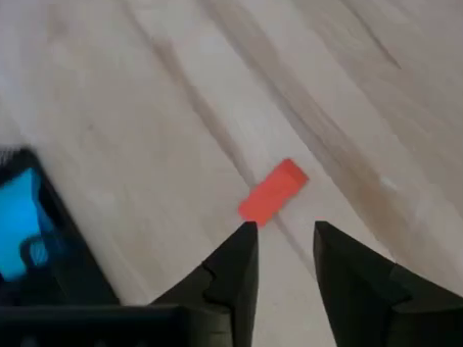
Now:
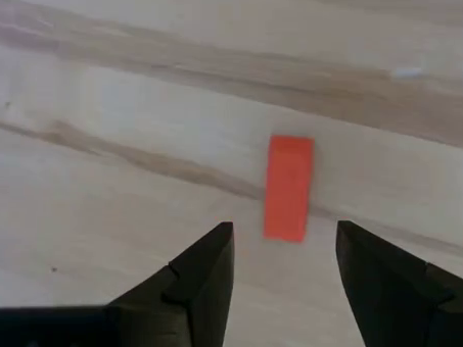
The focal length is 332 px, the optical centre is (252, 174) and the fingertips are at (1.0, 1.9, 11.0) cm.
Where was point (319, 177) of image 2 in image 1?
[294, 201]
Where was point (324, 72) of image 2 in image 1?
[345, 148]
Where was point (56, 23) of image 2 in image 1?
out of view
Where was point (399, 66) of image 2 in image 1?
[387, 177]
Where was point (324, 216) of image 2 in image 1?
[278, 225]
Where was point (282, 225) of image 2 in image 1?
[251, 212]
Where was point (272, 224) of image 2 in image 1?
[247, 207]
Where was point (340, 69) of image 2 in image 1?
[356, 153]
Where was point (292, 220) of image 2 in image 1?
[261, 215]
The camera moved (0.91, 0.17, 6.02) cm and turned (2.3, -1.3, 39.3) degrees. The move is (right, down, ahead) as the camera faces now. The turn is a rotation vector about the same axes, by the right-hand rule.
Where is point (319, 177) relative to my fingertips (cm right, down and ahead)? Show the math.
Same point in image 1: (294, 201)
Lens distortion: small
With the camera's turn undone = (294, 201) rotated by (-2.3, 1.3, -39.3) degrees = (313, 178)
Shift in x = 313 − 319 = -6 px, too small to triangulate
Estimated depth ≈ 15.8 cm
Right of the camera = (x − centre x) × depth ÷ focal length = (319 − 252) × 15.8 ÷ 332 = 3.2 cm
Down from the camera = (y − centre y) × depth ÷ focal length = (177 − 174) × 15.8 ÷ 332 = 0.1 cm
Offset = (right, down, depth) − fingertips = (3.2, 0.1, 15.8) − (1.0, 1.9, 11.0) = (2.2, -1.8, 4.8) cm
Between the fingers? no
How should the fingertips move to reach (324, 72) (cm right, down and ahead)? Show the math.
Same point in image 1: (345, 148)
Lens distortion: small
With the camera's turn undone = (345, 148) rotated by (-2.3, 1.3, -39.3) degrees = (319, 105)
Shift in y = 105 − 72 = 33 px
Pixels from centre = 105 − 174 = -69 px
Depth = (focal length × move down − pixels from centre × move ahead) ÷ shift = (332 × 0.17 − (-69) × 6.02) ÷ 33 = (56.44 − (-415.38)) ÷ 33 = 471.82 ÷ 33 = 14.3 cm
Right of the camera = (x − centre x) × depth ÷ focal length = (324 − 252) × 14.3 ÷ 332 = 3.1 cm
Down from the camera = (y − centre y) × depth ÷ focal length = (72 − 174) × 14.3 ÷ 332 = -4.4 cm
Offset = (right, down, depth) − fingertips = (3.1, -4.4, 14.3) − (1.0, 1.9, 11.0) = (2.1, -6.3, 3.3) cm
Between the fingers? no
